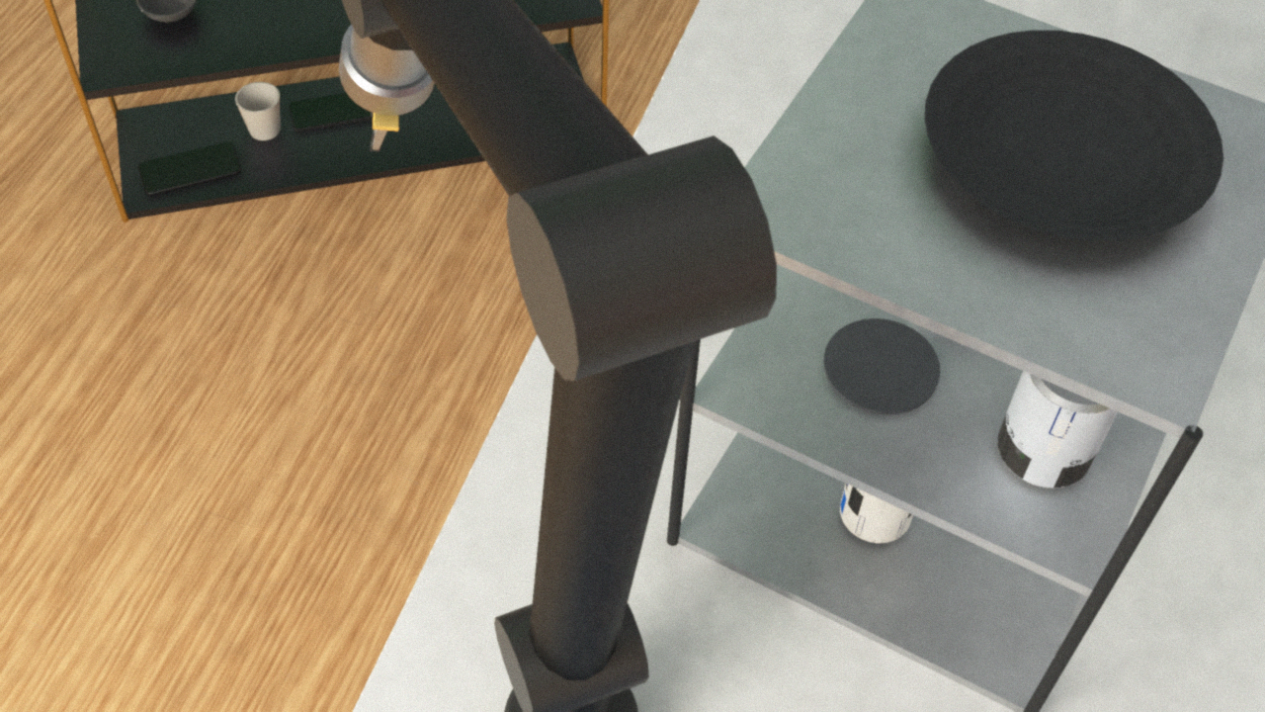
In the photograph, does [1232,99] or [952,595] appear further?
[952,595]

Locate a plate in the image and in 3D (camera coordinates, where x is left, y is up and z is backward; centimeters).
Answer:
(1073,134), at (-31.9, 16.0, -109.3)

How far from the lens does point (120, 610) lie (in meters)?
2.072

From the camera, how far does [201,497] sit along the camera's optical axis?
7.162 feet

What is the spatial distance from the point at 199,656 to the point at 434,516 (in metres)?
0.372

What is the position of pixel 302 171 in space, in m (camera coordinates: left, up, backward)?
(0.557, 0.312, -2.554)

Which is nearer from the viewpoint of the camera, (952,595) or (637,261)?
(637,261)

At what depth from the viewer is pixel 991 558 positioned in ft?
4.500

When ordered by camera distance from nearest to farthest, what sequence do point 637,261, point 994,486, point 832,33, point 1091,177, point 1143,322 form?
point 637,261 < point 1143,322 < point 1091,177 < point 994,486 < point 832,33

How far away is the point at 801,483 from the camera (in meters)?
1.414

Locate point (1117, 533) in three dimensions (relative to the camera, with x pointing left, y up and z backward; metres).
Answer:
(-0.367, -0.134, -1.144)

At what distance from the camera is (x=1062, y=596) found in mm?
1350

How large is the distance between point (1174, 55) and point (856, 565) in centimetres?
83.2

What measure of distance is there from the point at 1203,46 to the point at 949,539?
0.797 m

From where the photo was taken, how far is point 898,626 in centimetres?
132.7

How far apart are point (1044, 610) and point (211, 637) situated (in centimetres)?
118.6

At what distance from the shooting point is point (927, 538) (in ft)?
4.534

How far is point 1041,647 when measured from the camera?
131.9 centimetres
